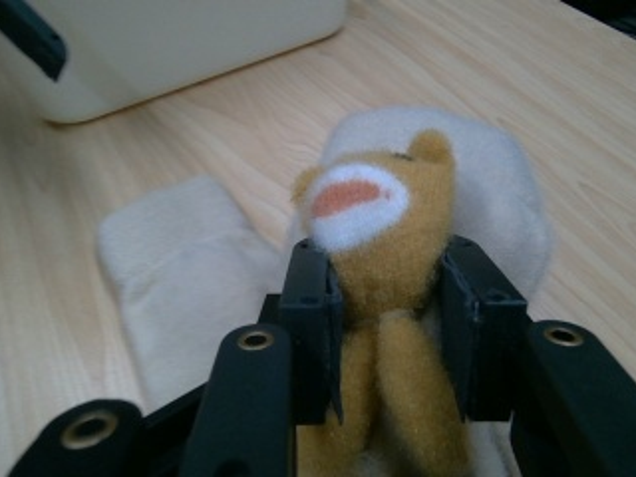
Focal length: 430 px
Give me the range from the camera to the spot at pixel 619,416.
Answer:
5.1 cm
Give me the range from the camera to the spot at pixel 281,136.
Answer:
30.6 cm
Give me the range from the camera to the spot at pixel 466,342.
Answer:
7.5 cm
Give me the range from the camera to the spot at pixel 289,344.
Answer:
6.9 cm
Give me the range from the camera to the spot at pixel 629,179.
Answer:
27.0 cm
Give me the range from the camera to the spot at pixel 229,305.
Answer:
20.2 cm
